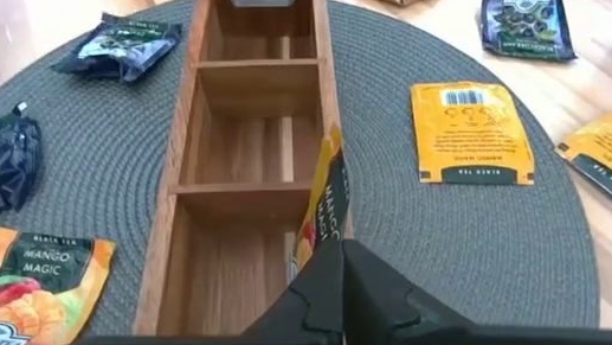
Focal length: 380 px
### The mango sachet at (23, 295) vs the yellow-orange tea sachet at (327, 206): is the first one nearer the camera?
A) No
B) Yes
A

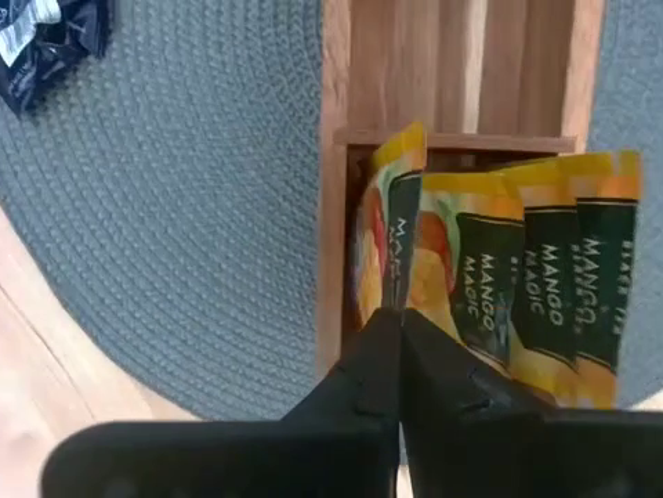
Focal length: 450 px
### Point (10, 444) vs the long brown wooden compartment tray at (467, 83): is the first one nearer the camera?
A) Yes
B) No
B

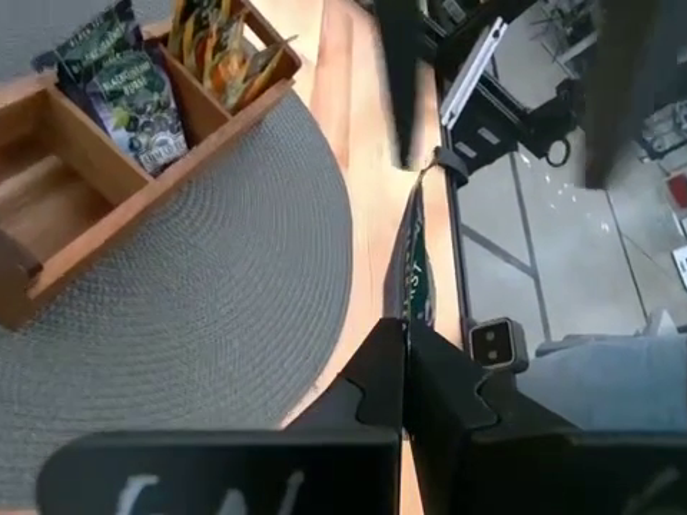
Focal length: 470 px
### Point (593, 213) vs the dark tea sachet at (415, 265): is the first one nearer the camera?
A) No
B) Yes
A

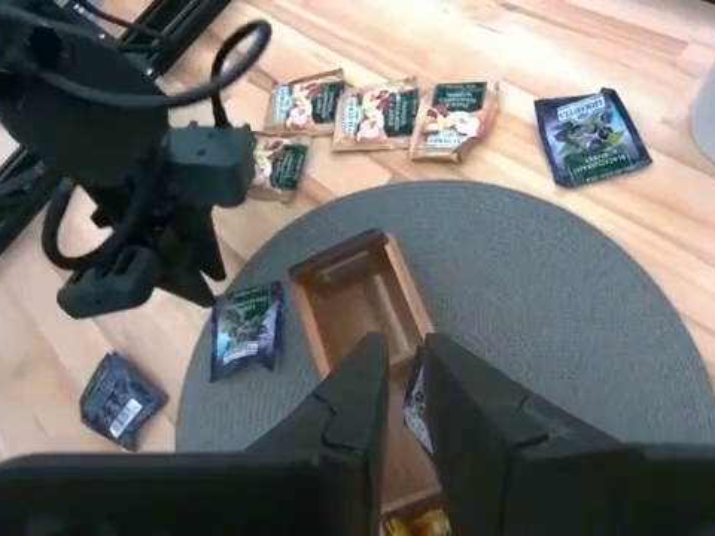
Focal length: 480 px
### The tray at (358, 304) vs point (261, 191): is the first one nearer the camera?
A) No
B) Yes
B

